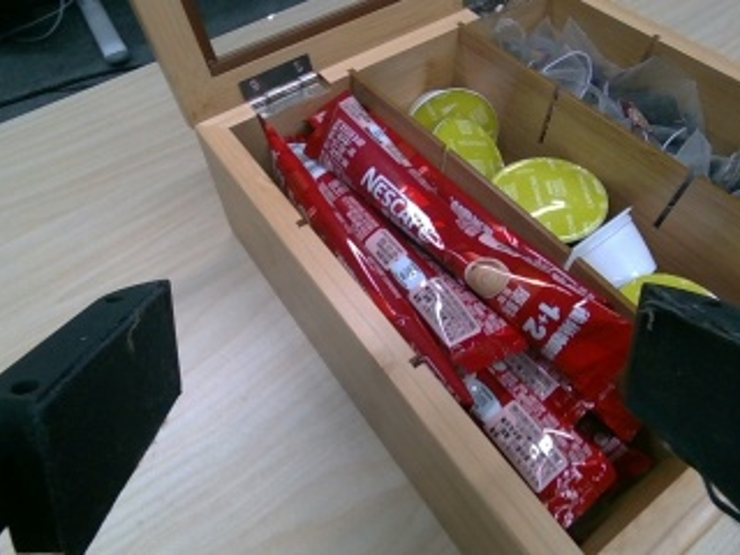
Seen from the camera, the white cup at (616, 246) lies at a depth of 20.7 cm.
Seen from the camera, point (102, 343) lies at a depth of 7.0 cm.
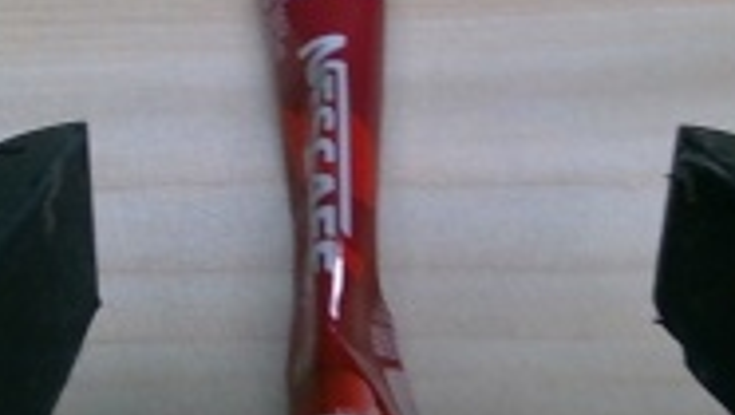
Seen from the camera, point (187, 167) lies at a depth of 13.8 cm.
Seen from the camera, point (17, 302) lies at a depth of 7.4 cm.
